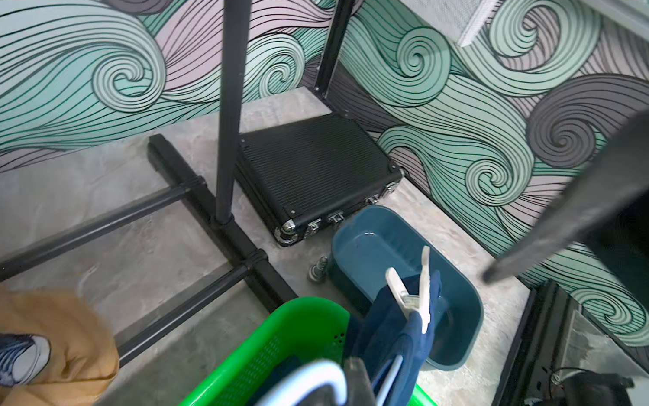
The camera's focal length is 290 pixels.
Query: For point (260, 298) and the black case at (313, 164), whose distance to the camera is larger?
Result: The black case at (313, 164)
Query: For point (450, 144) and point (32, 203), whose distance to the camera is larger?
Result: Point (450, 144)
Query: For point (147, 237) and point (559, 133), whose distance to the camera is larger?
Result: Point (559, 133)
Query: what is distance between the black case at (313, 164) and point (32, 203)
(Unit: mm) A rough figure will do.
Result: 404 millimeters
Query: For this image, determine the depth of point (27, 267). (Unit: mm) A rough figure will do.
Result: 364 millimeters
